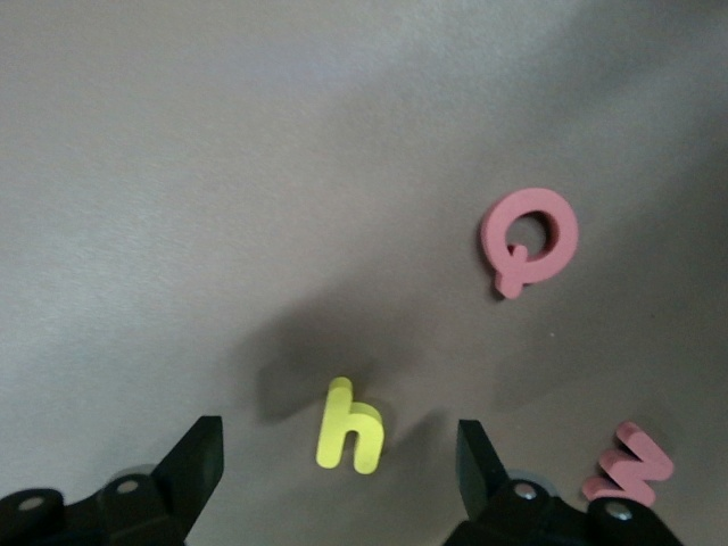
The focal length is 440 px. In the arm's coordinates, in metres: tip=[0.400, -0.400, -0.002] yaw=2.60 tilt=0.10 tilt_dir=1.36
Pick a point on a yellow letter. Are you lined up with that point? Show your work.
Yellow letter: at (345, 415)
Where the gripper would land: (339, 444)
Error right in the image: about 0.002 m
Error up in the image: about 0.012 m
Image right, in the arm's axes = (cos(yaw), sin(yaw)) = (cos(2.60), sin(2.60)) = (-0.857, 0.516)
Image up, in the arm's axes = (-sin(yaw), cos(yaw)) = (-0.516, -0.857)
Move = error right * image right + error up * image up = 0.002 * (-0.857, 0.516) + 0.012 * (-0.516, -0.857) = (-0.008, -0.009) m
Goal = tip + move = (0.400, -0.400) + (-0.008, -0.009) = (0.392, -0.409) m
Length of the move = sqrt((-0.008)^2 + (-0.009)^2) = 0.012 m
Lined up (within 0.02 m)? 0.012 < 0.02, so yes
